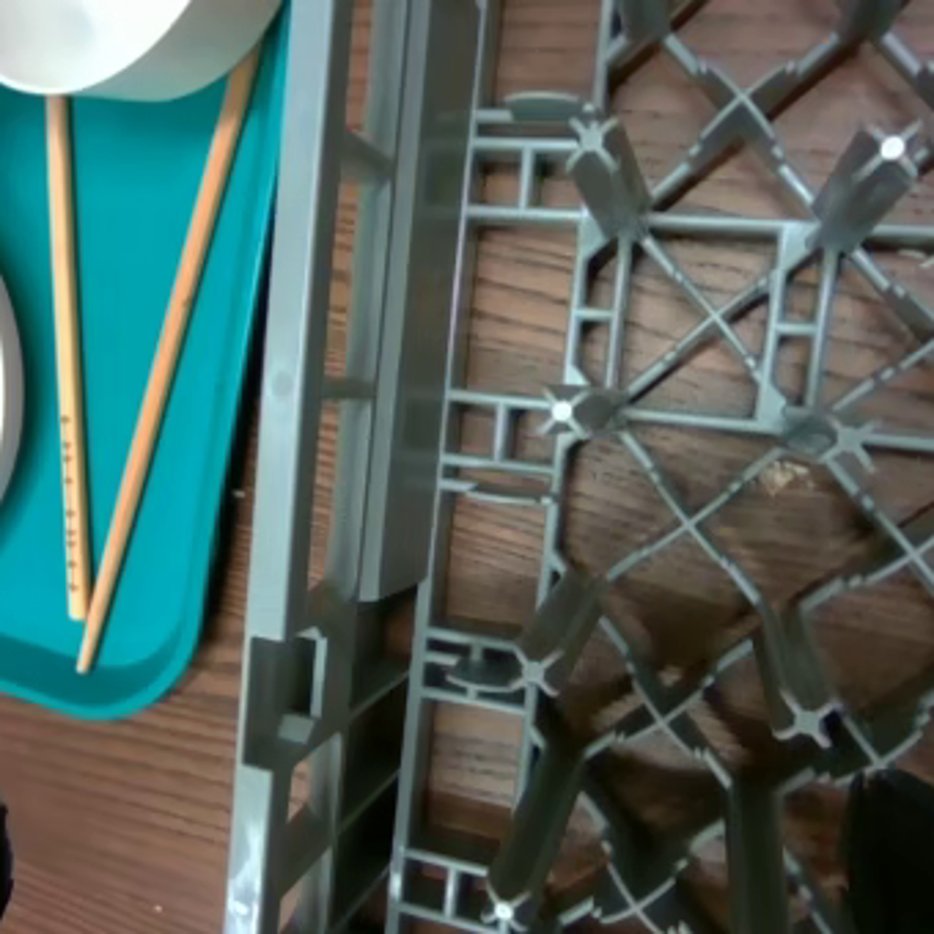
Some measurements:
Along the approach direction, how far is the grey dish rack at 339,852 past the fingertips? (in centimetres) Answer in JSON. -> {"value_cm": 10.8}
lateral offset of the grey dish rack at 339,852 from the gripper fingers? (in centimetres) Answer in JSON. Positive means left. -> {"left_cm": 2.4}
